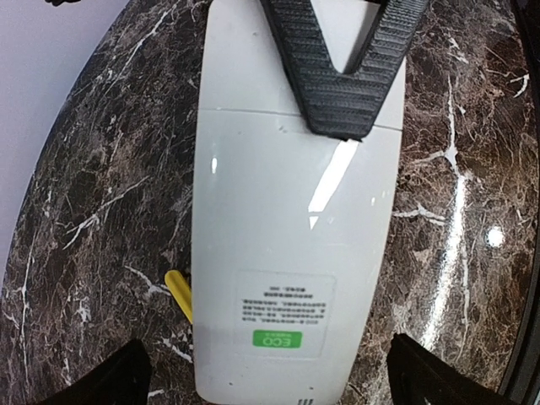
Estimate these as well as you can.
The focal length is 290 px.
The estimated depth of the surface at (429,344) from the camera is 20.3cm.
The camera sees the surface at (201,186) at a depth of 7.5cm.
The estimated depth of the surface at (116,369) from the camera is 6.9cm.
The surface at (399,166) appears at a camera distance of 25.0cm.
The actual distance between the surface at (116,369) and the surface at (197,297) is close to 3.5cm.
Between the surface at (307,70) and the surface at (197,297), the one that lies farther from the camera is the surface at (197,297).
